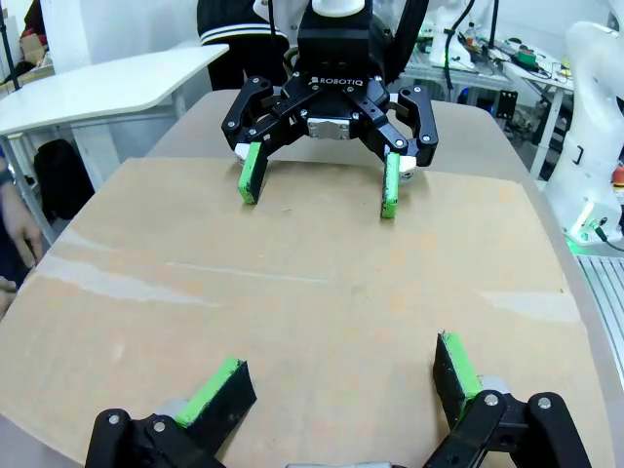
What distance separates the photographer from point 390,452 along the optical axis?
11.5cm

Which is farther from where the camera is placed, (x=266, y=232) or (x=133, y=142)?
(x=133, y=142)

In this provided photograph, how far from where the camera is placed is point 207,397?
0.340ft

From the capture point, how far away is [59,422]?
0.393ft

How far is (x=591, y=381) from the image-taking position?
4.92 inches

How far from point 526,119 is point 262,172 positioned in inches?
109.22

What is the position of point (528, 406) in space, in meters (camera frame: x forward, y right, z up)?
(0.084, 0.066, -0.050)

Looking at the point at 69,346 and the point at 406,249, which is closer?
the point at 69,346

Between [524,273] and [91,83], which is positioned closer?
[524,273]

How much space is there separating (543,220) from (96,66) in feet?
4.604

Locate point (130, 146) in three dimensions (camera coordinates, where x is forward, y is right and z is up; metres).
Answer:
(1.530, -0.885, 0.451)

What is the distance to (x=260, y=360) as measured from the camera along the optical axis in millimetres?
150

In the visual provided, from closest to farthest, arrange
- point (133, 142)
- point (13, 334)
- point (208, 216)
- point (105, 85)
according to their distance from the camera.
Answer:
point (13, 334)
point (208, 216)
point (105, 85)
point (133, 142)

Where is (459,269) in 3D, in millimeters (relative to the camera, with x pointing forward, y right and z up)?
(191, 85, -17)

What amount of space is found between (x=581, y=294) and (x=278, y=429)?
0.343m

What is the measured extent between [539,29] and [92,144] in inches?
133.16

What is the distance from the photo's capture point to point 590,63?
0.405m

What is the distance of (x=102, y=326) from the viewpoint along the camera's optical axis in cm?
16.3

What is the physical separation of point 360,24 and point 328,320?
0.198 m

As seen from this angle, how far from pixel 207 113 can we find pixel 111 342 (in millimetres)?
534

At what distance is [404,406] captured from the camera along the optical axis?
130 mm

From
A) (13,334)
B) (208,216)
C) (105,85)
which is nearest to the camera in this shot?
(13,334)

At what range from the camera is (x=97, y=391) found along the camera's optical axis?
134mm
